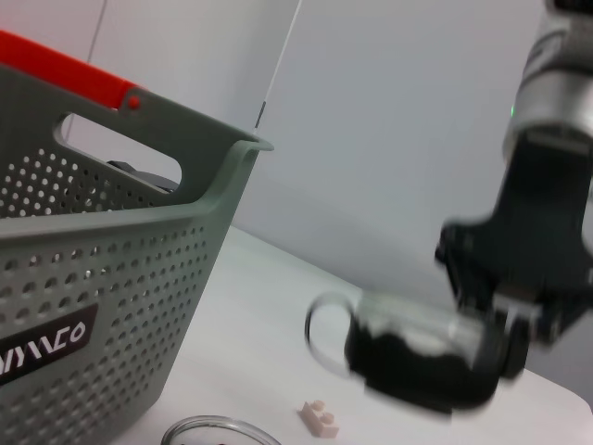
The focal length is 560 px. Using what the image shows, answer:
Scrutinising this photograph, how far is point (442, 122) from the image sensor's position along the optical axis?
822 mm

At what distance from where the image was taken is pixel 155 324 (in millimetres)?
303

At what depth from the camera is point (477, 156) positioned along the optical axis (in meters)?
0.82

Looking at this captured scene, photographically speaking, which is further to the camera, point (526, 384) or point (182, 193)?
point (526, 384)

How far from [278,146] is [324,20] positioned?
0.20 meters

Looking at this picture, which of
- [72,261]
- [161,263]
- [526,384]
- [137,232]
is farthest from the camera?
[526,384]

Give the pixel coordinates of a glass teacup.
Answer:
[408,346]

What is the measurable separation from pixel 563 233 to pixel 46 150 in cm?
36.1

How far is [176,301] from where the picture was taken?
31.7cm

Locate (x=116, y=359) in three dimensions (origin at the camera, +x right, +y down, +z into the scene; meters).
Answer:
(-0.085, 0.065, 0.277)

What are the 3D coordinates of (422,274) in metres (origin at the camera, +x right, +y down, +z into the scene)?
(0.199, 0.074, 0.854)

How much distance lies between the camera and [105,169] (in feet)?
1.38

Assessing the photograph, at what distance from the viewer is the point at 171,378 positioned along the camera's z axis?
426 mm

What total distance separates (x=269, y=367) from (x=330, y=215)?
0.41 m

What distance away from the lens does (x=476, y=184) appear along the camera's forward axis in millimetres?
821

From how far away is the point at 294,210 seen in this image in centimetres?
89.1

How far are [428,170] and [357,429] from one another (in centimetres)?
47.5
